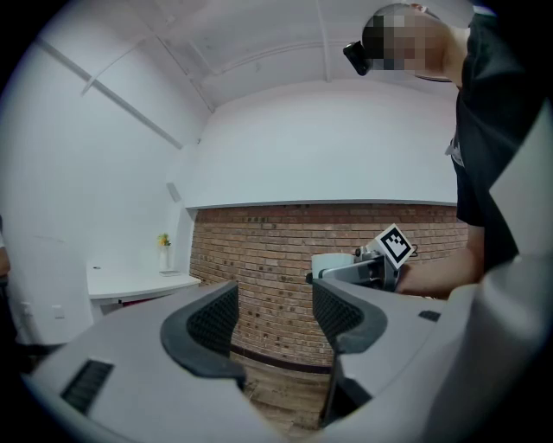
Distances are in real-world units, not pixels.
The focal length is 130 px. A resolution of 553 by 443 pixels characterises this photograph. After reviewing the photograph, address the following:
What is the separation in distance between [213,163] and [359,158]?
1.364 m

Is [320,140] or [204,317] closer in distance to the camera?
[204,317]

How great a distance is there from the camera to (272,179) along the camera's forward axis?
1.005m

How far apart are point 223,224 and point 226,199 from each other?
0.275m

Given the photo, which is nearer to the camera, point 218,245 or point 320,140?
point 320,140

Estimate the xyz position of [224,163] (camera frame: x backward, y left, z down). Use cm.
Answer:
(-120.1, 52.3, -57.6)

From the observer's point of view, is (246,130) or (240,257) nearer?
(240,257)

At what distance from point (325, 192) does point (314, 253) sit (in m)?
0.456

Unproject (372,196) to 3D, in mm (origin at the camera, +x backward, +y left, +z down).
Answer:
(-775, -664, -162)

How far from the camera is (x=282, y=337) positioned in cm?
85.8

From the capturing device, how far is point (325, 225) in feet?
3.146

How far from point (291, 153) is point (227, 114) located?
1240 millimetres

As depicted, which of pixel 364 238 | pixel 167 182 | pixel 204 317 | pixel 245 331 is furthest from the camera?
pixel 167 182

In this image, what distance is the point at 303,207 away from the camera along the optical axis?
103.6 centimetres

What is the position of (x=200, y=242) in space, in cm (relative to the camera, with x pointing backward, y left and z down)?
(-127.2, 81.5, 23.9)

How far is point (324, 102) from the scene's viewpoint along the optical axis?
41.25 inches

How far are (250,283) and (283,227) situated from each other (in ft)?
1.797

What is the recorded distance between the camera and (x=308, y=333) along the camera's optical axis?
0.812 m

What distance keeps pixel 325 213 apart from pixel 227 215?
2.937 feet

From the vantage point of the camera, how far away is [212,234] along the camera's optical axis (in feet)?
4.071

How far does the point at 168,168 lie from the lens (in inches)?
44.97

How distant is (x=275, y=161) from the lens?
1.035 meters

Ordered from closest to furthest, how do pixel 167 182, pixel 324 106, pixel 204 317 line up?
1. pixel 204 317
2. pixel 324 106
3. pixel 167 182
